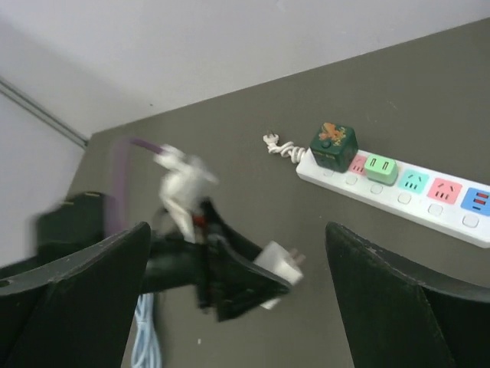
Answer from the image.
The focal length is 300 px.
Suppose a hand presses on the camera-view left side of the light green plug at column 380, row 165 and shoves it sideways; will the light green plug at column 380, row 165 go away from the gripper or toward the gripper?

Away from the gripper.

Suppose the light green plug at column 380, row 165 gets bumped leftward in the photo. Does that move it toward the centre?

Yes.

